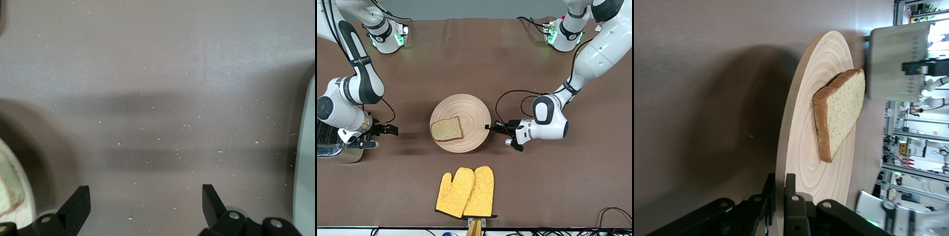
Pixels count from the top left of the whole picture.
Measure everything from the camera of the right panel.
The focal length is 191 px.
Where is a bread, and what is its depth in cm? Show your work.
Position in the image: (841, 113)
Edge pixels: (838, 74), (838, 148)
Span in pixels = 148 - 74 = 74 px
Real span: about 11.5 cm
Depth = focal length * real span / span in pixels = 191 * 11.5 / 74 = 29.7 cm
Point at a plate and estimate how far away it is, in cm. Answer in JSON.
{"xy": [801, 123], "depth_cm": 21.4}
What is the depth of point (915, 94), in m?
0.618
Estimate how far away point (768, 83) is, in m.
0.237
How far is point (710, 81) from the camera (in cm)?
17.1
